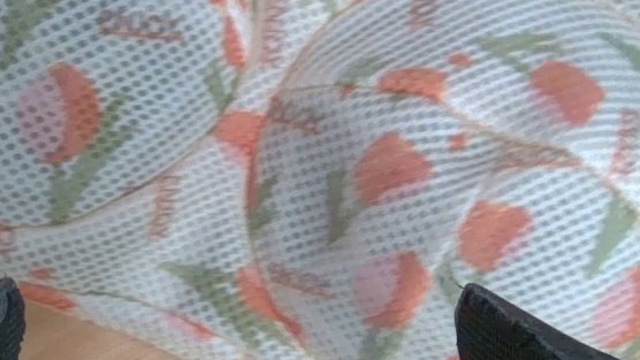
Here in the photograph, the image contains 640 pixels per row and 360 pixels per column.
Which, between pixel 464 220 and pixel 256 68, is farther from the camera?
pixel 256 68

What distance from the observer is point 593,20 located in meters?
0.223

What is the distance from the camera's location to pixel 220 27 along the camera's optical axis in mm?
205

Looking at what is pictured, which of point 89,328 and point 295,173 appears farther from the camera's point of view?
point 89,328

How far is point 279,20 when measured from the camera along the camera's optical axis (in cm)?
22.9

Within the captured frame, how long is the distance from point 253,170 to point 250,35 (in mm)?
42

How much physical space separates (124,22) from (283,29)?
2.19 inches

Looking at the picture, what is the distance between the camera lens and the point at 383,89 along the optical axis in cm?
21.5

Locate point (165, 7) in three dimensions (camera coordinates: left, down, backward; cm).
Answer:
(4.1, -4.5, -19.4)

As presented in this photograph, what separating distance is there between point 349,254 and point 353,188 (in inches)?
0.76

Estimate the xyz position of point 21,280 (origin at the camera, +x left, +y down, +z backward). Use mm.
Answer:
(90, 30, -215)

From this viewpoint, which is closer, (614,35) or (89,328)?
(614,35)

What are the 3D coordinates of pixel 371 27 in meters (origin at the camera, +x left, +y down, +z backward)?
(-0.014, -0.045, -0.226)

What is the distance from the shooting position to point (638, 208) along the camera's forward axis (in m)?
0.212

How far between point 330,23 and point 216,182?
60 millimetres

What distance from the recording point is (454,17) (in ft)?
0.727

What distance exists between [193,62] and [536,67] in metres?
0.095

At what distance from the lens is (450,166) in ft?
0.681

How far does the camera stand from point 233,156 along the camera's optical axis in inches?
9.08

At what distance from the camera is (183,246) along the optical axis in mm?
227

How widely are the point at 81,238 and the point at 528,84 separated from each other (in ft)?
0.440
